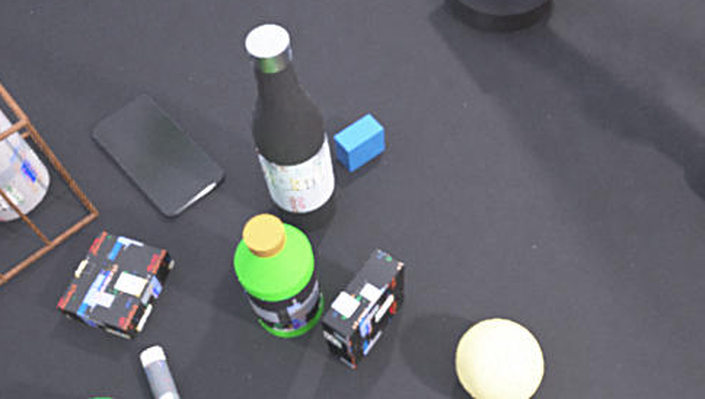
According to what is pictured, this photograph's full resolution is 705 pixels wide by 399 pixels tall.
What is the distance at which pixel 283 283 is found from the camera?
1.766ft

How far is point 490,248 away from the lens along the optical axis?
0.655 metres

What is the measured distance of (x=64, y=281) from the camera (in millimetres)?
665

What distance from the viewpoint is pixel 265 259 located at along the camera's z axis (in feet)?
1.730

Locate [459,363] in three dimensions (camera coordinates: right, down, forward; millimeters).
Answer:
(83, 128, 558)

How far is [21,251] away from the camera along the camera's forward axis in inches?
26.98

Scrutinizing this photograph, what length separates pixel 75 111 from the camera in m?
0.772

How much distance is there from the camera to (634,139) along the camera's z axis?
705 mm

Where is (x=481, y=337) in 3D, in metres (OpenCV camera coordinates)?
(0.099, 0.106, 0.549)

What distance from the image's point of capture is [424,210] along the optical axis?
67.9cm

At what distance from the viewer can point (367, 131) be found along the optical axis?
2.253 feet
